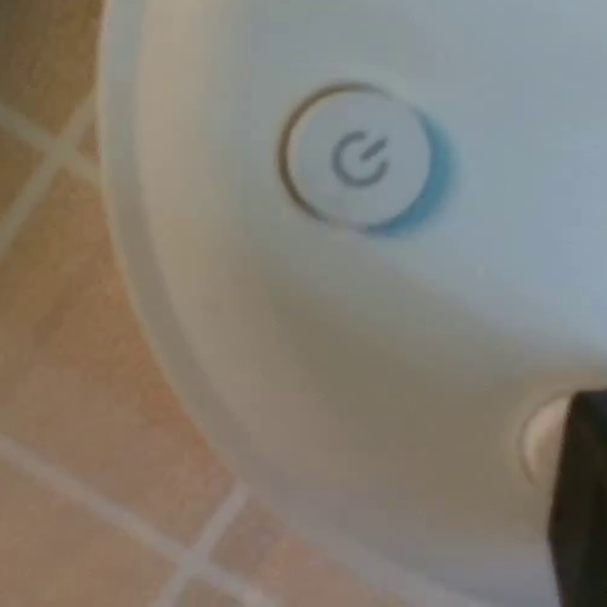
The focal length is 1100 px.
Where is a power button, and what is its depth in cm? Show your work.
Pixel: (359, 156)
Edge pixels: (289, 131), (427, 186)
Size in the image = sqrt((427 - 289)^2 + (186 - 131)^2) = 149 px
Actual size ≈ 1.5 cm
Distance from the camera = focal length * actual size / size in the image = 1100 * 1.5 / 149 = 11.1 cm
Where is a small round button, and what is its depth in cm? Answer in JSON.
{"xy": [539, 438], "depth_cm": 12.1}
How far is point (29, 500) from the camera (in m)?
0.151
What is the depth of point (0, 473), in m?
0.150
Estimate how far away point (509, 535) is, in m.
0.124
